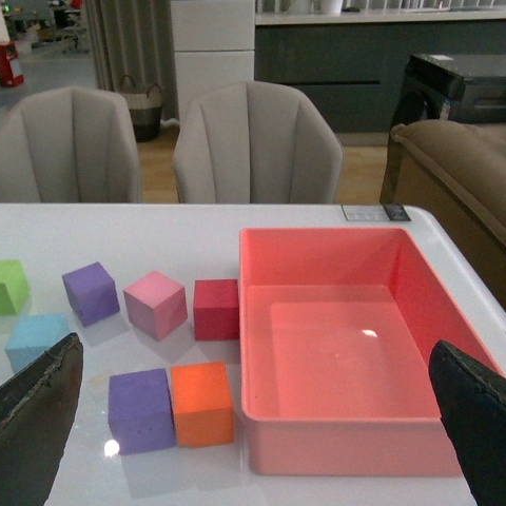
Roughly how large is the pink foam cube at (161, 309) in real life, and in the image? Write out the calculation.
True span ≈ 8.4 cm
Edge pixels: (139, 280), (175, 328)
Span in pixels = sqrt((175 - 139)^2 + (328 - 280)^2) = 60 px
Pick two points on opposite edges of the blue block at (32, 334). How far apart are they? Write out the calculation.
True span ≈ 7.4 cm
Edge pixels: (7, 354), (59, 314)
Span in pixels = sqrt((59 - 7)^2 + (354 - 314)^2) = 66 px
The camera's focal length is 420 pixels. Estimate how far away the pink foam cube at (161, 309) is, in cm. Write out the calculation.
Depth = focal length * true span / span in pixels = 420 * 8.4 / 60 = 58.8 cm
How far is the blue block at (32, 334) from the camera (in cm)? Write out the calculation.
Depth = focal length * true span / span in pixels = 420 * 7.4 / 66 = 47.1 cm
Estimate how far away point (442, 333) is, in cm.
49.2
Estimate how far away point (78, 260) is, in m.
0.753
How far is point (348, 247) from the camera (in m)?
0.626
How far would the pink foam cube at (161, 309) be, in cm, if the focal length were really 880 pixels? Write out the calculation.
Depth = focal length * true span / span in pixels = 880 * 8.4 / 60 = 123.2 cm
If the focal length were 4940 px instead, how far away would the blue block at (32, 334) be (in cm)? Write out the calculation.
Depth = focal length * true span / span in pixels = 4940 * 7.4 / 66 = 553.9 cm
